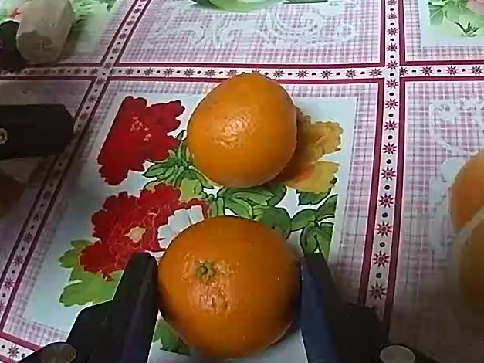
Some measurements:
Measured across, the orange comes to 3 centimetres.
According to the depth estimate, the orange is 10 centimetres from the camera.
